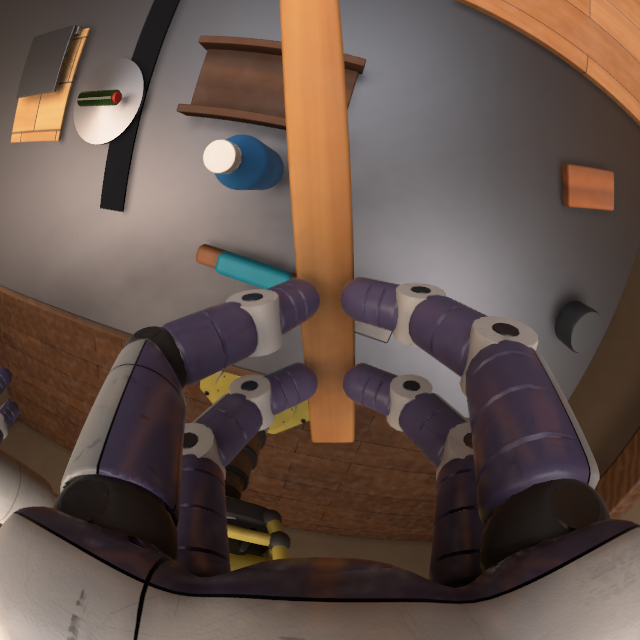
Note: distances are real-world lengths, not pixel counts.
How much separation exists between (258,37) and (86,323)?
0.640 meters

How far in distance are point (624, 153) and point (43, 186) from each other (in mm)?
1074

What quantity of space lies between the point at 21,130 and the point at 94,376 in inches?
59.81

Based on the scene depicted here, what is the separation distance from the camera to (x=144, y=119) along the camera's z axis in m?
0.367

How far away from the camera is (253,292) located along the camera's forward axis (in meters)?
0.159

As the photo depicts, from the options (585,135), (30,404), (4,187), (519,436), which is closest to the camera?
(519,436)

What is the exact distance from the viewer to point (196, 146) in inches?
15.24

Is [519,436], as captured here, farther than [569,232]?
No

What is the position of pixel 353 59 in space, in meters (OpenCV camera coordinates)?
(0.042, -0.327, 0.307)

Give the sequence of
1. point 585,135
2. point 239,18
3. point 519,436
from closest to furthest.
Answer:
point 519,436 → point 239,18 → point 585,135

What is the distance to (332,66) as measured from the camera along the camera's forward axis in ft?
0.454

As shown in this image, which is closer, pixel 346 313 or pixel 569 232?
pixel 346 313

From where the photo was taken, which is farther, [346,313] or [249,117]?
[249,117]

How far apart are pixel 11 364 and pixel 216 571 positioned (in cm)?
264.1

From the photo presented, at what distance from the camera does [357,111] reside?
365 mm

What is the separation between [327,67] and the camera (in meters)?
0.139

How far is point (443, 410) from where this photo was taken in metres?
0.156

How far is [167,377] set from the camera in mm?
94

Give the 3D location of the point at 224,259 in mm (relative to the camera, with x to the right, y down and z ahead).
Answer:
(-130, -82, 416)

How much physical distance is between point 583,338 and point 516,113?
0.386 meters

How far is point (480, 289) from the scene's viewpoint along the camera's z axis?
0.455 meters

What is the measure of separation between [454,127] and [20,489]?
1.005 m

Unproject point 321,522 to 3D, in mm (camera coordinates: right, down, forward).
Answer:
(10, 1388, 1892)
